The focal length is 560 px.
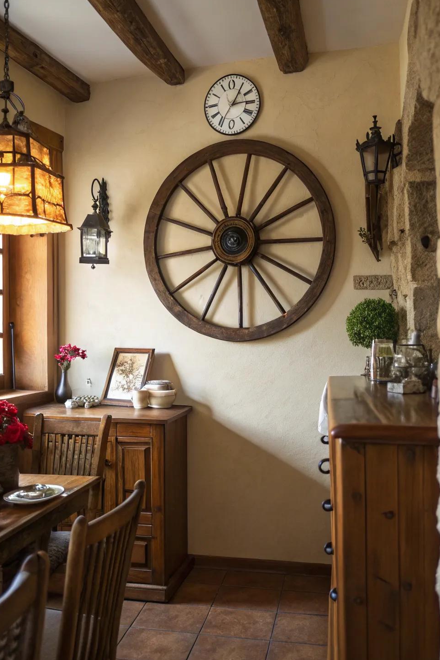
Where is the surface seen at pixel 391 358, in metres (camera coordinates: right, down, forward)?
(0.70, 0.12, 2.29)

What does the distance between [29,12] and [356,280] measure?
214 cm

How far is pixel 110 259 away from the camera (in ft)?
11.5

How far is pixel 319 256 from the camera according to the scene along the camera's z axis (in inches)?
124

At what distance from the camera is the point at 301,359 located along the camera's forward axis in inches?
125

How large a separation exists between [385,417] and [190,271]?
2108 millimetres

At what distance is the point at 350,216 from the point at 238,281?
0.73 m

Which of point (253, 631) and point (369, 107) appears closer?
point (253, 631)

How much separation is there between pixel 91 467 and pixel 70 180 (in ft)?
6.21

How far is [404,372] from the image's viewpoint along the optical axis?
2.07 metres

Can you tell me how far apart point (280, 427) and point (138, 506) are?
1.71m

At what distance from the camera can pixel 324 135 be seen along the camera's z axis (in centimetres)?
316

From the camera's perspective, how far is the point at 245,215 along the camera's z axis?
10.8 ft

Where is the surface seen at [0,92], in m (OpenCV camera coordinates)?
(-1.19, -1.29, 3.05)

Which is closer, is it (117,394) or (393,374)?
(393,374)

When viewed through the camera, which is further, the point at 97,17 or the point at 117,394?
the point at 117,394

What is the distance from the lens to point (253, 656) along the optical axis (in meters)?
2.42

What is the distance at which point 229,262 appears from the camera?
3.22 meters

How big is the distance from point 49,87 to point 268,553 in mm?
3088

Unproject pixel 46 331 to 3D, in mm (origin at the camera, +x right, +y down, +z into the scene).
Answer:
(-1075, 7, 3475)

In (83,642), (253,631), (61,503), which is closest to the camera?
(83,642)

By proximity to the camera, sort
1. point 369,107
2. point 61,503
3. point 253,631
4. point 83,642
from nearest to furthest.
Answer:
point 83,642 < point 61,503 < point 253,631 < point 369,107

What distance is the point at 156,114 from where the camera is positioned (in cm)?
344
